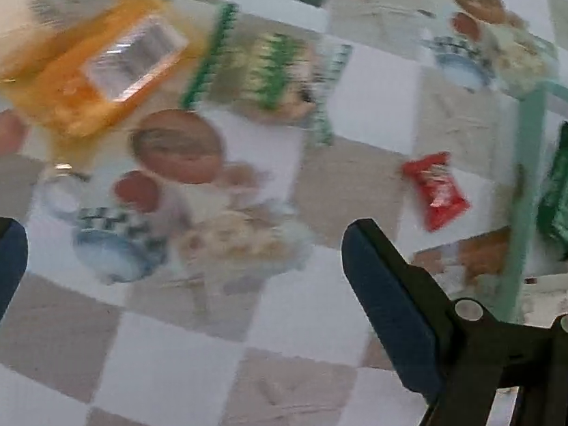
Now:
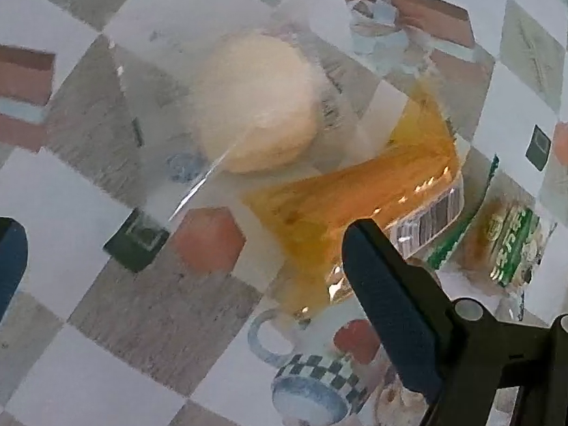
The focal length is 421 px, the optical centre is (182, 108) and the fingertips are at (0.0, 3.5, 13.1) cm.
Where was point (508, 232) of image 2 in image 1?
[257, 58]
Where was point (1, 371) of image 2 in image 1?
out of view
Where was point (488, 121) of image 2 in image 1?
out of view
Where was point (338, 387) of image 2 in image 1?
[133, 237]
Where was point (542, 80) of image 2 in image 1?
out of view
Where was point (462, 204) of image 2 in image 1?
[182, 45]
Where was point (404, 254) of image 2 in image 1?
[114, 98]
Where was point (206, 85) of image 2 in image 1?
out of view
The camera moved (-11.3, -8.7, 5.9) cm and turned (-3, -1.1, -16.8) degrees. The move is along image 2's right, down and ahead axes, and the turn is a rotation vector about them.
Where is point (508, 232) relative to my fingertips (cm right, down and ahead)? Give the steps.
In image 1: (257, 58)
Lens distortion: too large to triangulate
Depth ≈ 15.8 cm
Right of the camera ≈ 16.6 cm
Down from the camera ≈ 6.3 cm
From the fingertips = (right, down, depth) − fingertips = (16.6, 6.3, 15.8) − (0.0, 3.5, 13.1) = (16.6, 2.8, 2.7) cm
Between the fingers? no
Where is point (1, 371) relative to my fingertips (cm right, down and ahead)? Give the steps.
In image 1: out of view, so can't triangulate
Depth ≈ 15.9 cm
Right of the camera ≈ -8.7 cm
Down from the camera ≈ 12.6 cm
From the fingertips = (right, down, depth) − fingertips = (-8.7, 12.6, 15.9) − (0.0, 3.5, 13.1) = (-8.7, 9.1, 2.8) cm
Between the fingers? no
